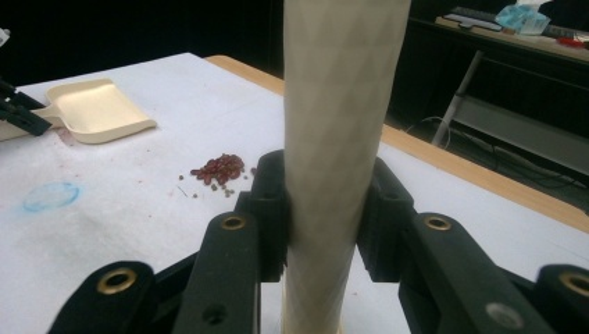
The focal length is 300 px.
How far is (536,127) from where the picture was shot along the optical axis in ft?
4.487

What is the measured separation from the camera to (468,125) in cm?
154.9

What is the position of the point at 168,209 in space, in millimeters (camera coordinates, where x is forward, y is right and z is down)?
(322, -133, 45)

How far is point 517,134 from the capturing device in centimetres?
142.7

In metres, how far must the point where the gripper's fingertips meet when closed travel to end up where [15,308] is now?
0.268

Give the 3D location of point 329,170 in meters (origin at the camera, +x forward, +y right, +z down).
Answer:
(0.075, 0.009, 0.001)

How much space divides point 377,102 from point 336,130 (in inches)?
0.44

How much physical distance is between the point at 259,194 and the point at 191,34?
152.5 cm

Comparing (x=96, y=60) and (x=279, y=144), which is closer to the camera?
(x=279, y=144)

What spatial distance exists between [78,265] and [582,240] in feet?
1.769

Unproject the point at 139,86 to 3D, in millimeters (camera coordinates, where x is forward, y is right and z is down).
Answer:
(535, -274, -144)

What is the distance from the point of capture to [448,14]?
1.158 metres

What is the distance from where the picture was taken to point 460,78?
58.84 inches

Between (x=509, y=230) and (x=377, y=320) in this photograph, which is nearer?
(x=377, y=320)

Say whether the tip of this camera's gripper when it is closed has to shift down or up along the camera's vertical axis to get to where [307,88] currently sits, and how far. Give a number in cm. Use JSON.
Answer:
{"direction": "up", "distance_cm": 2.6}

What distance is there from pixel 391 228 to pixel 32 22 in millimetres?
1286

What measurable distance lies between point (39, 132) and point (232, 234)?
0.455m

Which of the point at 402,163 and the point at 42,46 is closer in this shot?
the point at 402,163

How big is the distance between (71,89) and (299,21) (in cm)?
57.3

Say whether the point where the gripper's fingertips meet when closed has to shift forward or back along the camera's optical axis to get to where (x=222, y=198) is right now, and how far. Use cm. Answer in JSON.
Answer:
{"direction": "forward", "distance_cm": 23.3}

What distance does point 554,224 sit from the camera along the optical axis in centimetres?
37.1

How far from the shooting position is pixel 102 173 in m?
0.354

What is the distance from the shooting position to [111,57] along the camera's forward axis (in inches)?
45.86

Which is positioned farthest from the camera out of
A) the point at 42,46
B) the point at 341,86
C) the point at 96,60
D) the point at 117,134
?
the point at 96,60

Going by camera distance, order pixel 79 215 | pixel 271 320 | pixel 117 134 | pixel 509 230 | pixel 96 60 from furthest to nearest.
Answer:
pixel 96 60
pixel 117 134
pixel 509 230
pixel 79 215
pixel 271 320

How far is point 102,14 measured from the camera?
3.524ft

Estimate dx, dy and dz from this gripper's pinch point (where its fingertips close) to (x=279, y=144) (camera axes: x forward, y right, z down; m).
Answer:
(0.334, -0.029, -0.043)
